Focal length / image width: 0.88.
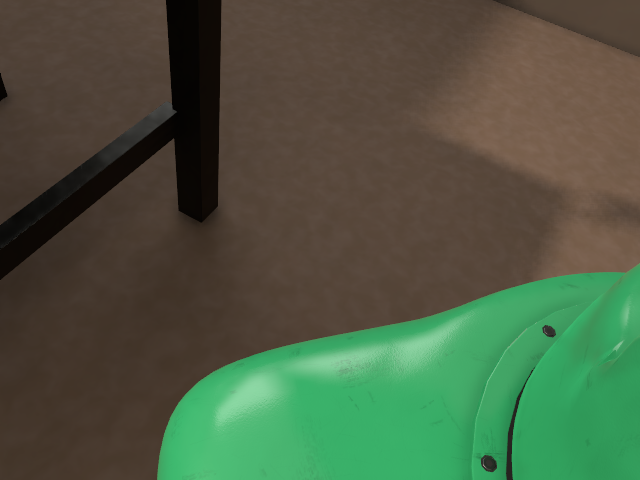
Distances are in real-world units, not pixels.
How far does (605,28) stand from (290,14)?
4.139 ft

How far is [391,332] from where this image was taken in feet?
0.801

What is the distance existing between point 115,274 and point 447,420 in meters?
1.158

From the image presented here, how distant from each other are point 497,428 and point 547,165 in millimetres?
1679

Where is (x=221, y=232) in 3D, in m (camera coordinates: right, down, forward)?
(-0.239, -0.018, 1.378)

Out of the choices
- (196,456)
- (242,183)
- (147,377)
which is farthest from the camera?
(242,183)

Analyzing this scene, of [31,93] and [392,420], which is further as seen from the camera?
[31,93]

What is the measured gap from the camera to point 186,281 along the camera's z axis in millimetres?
1273

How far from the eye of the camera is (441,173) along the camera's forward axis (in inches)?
64.57

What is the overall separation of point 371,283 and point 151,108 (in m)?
0.825

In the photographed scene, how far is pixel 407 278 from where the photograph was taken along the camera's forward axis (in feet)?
4.504

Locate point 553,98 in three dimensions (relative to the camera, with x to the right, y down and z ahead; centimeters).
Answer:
(81.6, -49.4, 198.6)

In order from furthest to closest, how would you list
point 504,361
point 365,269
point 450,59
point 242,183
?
point 450,59
point 242,183
point 365,269
point 504,361

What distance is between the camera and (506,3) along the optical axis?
2389 millimetres

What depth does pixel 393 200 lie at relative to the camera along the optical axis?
1539 millimetres

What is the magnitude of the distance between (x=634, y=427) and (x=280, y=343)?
43.35 inches

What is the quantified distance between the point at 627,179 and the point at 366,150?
82.2 centimetres

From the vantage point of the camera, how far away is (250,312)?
1.246m

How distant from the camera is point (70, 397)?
1069 millimetres

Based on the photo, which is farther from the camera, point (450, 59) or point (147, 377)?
point (450, 59)

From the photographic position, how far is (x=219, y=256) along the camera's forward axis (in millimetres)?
1331

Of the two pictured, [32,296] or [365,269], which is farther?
[365,269]

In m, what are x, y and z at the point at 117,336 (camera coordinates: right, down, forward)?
(-0.414, 0.197, 1.163)
